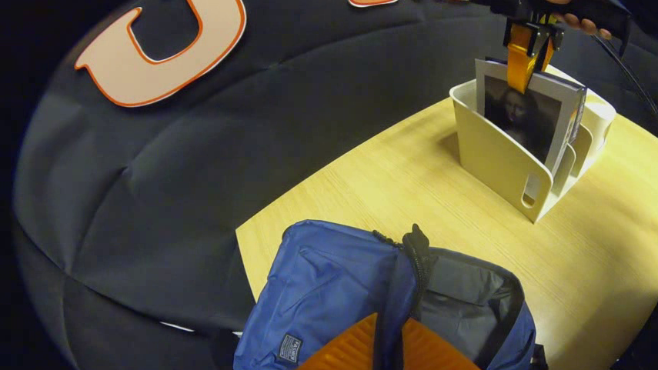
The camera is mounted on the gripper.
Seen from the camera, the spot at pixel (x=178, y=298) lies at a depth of 46.3 centimeters.
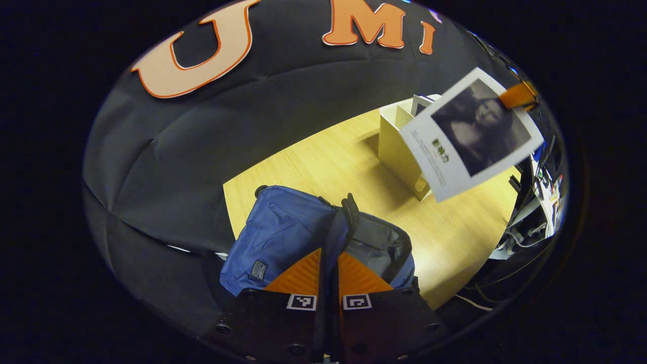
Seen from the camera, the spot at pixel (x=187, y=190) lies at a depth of 40.6 centimeters.
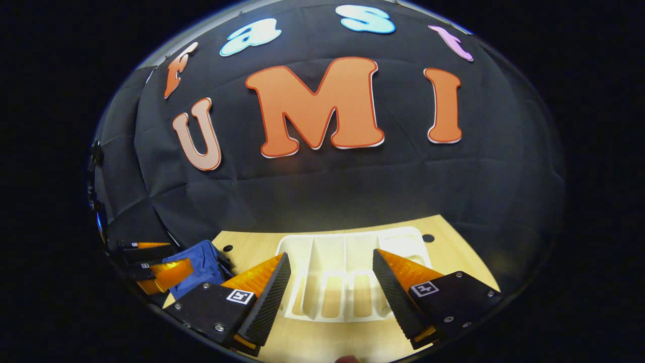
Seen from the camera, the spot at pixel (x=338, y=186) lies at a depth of 52.2 centimeters.
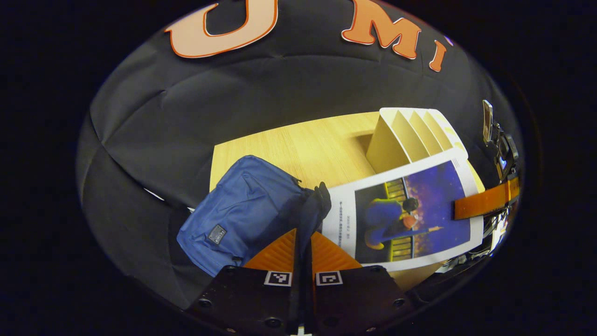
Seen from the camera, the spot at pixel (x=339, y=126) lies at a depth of 54.0 centimeters.
